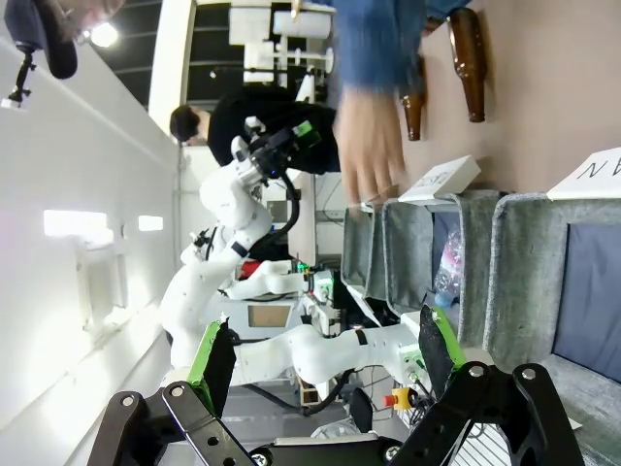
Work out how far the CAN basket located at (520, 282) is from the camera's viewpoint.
1.1 feet
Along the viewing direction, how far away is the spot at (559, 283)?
1.1 feet
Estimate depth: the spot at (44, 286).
6.3 feet
